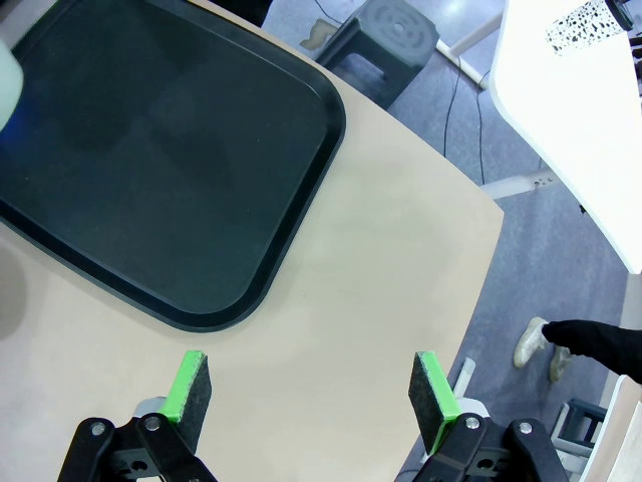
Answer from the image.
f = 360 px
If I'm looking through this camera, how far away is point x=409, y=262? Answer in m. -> approx. 0.362 m
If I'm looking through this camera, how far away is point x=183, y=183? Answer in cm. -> approx. 28.6 cm
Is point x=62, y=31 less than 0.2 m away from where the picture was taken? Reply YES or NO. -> NO
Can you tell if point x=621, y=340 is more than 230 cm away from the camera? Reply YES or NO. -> NO
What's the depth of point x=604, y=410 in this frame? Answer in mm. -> approx. 1520 mm
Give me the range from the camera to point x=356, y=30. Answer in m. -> approx. 0.896 m
